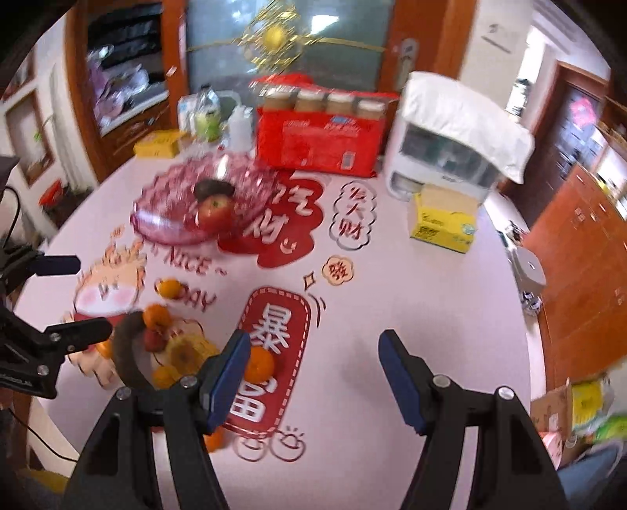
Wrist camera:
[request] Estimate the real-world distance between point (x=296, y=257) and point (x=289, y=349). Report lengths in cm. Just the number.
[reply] 15.2
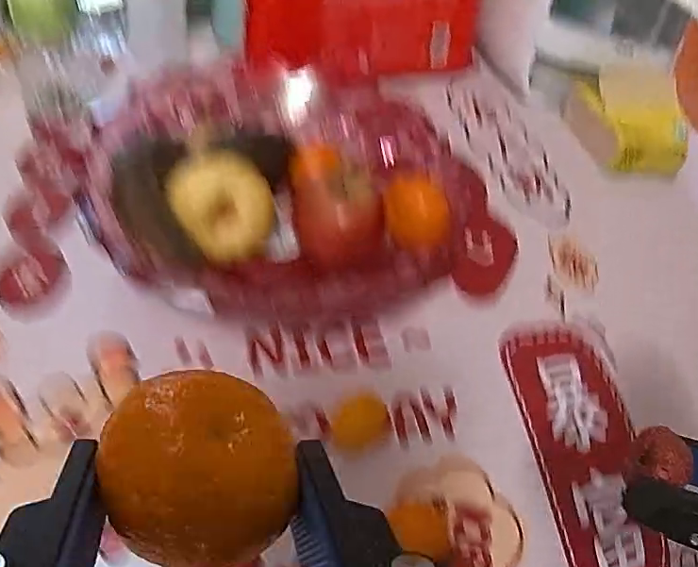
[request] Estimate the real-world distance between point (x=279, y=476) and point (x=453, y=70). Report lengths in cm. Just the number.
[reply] 62.5
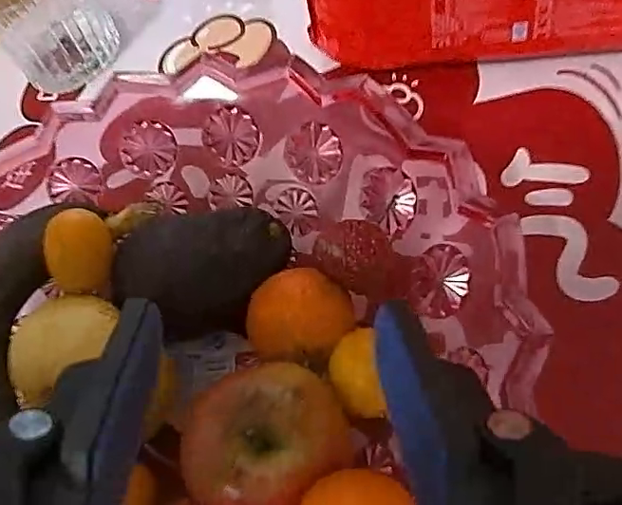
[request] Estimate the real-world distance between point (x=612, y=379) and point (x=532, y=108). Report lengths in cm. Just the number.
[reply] 15.6
